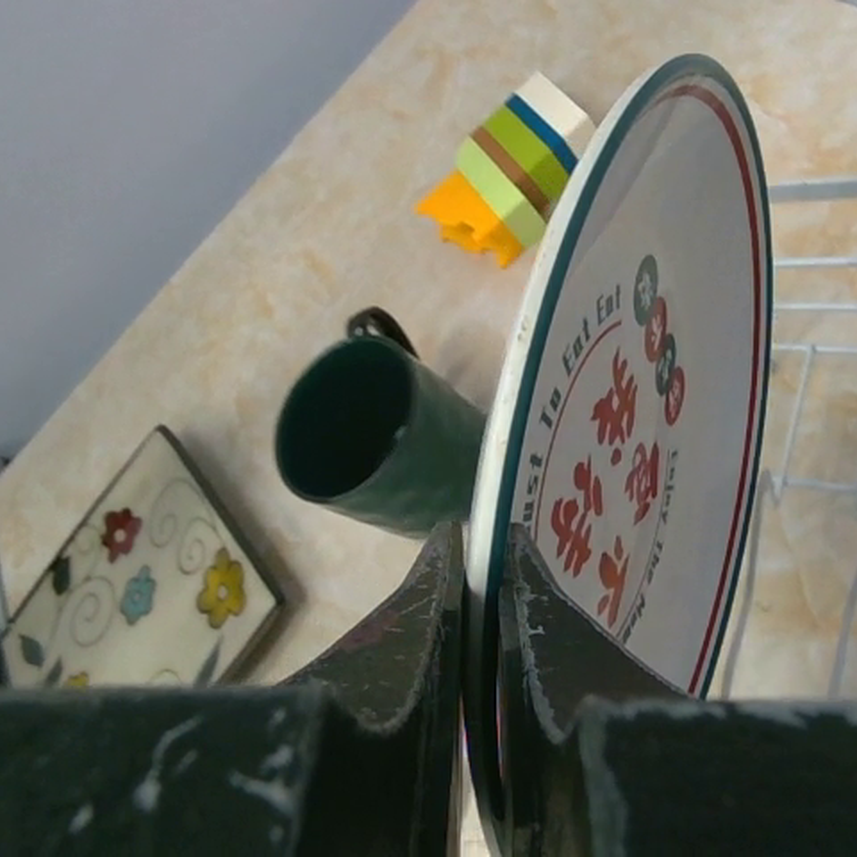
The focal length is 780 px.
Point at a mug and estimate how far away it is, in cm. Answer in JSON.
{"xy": [377, 427], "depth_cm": 44.1}
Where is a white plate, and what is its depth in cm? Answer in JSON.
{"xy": [620, 454], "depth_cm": 18.1}
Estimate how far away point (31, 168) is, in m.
0.62
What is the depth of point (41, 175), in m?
0.63
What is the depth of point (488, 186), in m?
0.46
